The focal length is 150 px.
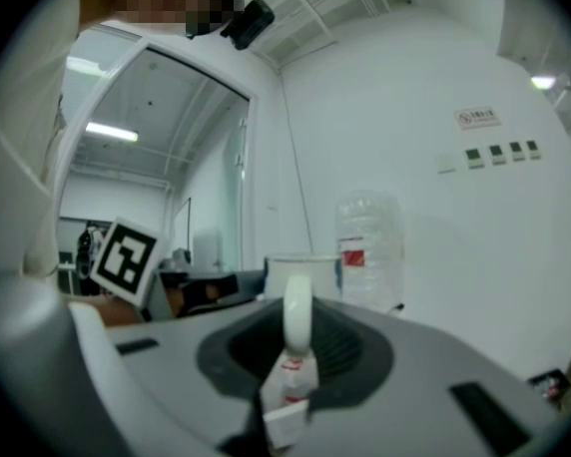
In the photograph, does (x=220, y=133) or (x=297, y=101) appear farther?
(x=220, y=133)

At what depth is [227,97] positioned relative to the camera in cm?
186.5

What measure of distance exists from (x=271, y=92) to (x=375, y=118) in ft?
3.498

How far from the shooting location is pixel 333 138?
0.792 m

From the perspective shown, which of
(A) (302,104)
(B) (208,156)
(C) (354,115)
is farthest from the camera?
(B) (208,156)

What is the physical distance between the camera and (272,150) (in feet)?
3.461

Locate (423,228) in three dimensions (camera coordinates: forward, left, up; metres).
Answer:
(0.489, -0.579, -0.004)

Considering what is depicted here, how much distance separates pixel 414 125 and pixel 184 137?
3.610 meters

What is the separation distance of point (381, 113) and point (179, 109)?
10.163 ft

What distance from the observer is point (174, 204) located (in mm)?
3417

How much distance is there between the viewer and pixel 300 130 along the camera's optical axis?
964 millimetres

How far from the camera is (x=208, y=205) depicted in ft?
6.609

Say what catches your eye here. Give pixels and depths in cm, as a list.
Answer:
- handle [295,314]: 9.0 cm

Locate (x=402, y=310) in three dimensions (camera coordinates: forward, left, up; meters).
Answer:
(0.477, -0.482, -0.348)

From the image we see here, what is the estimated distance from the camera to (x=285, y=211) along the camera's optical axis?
100.1cm

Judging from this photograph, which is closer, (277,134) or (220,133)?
(277,134)

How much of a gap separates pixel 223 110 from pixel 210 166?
106.3cm

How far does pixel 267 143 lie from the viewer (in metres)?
1.032
